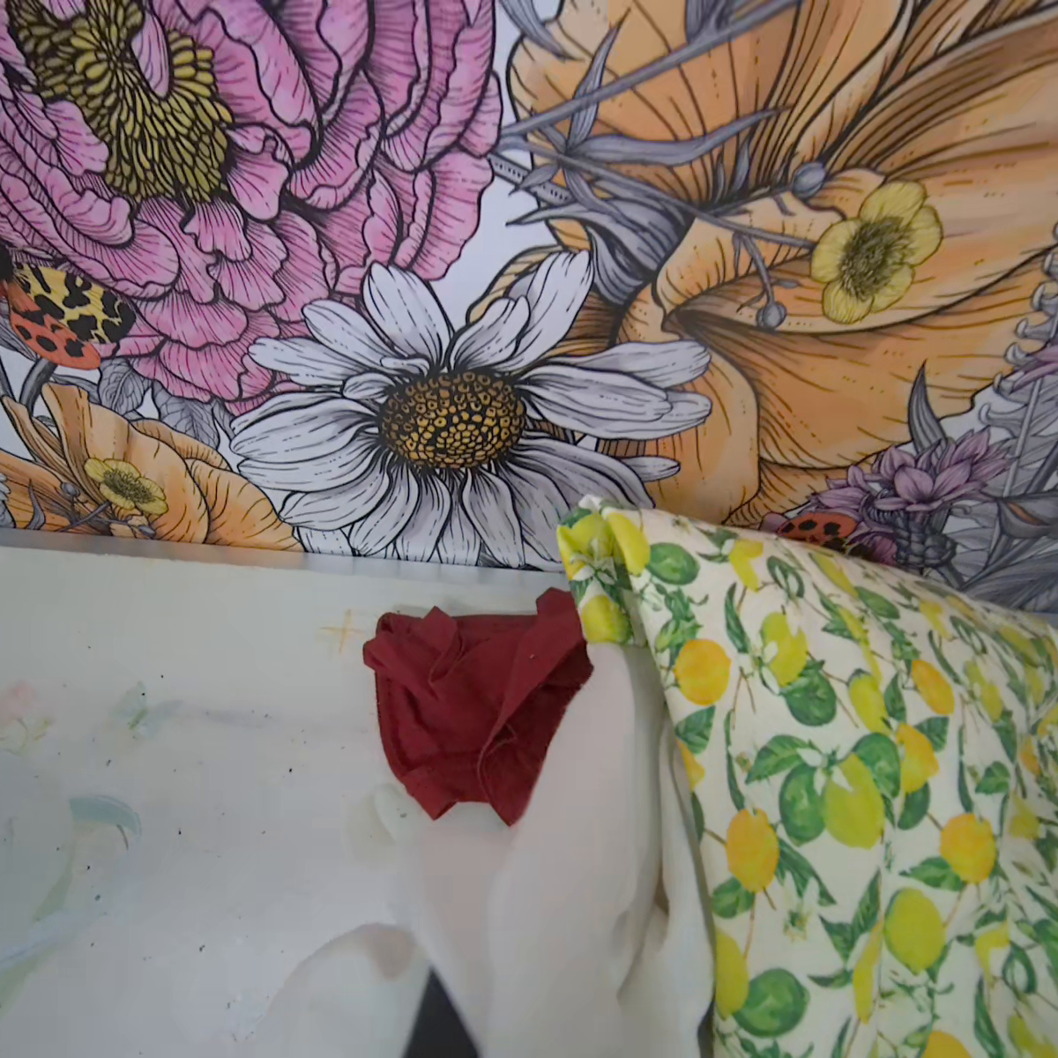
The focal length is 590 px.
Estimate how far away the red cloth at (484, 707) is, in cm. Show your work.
Actual size ~ 13.3 cm
Edge pixels: (470, 615), (501, 817)
Size in the image = sqrt((501 - 470)**2 + (817 - 615)**2) = 204 px
Depth = focal length * actual size / size in the image = 590 * 13.3 / 204 = 38.5 cm
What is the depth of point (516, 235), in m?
0.32
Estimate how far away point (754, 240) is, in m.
0.30
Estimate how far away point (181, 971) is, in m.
0.33
